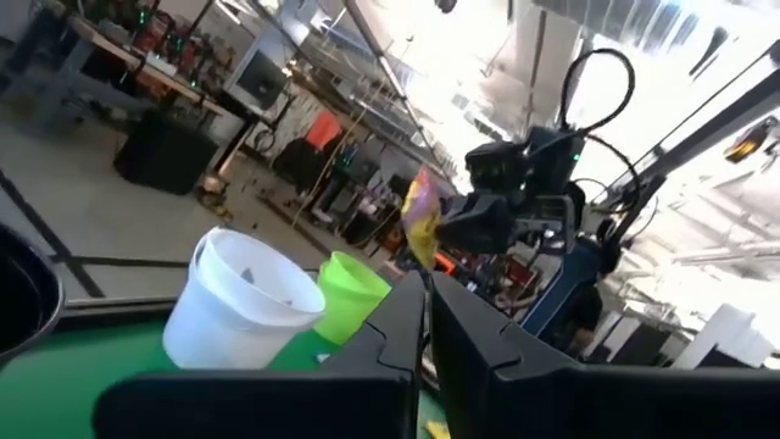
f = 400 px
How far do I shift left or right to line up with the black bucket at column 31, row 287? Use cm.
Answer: 20.9 cm to the left
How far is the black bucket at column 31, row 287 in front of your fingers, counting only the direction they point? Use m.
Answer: 0.092 m
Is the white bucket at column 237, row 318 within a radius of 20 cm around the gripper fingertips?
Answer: No
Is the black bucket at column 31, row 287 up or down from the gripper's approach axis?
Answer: Down
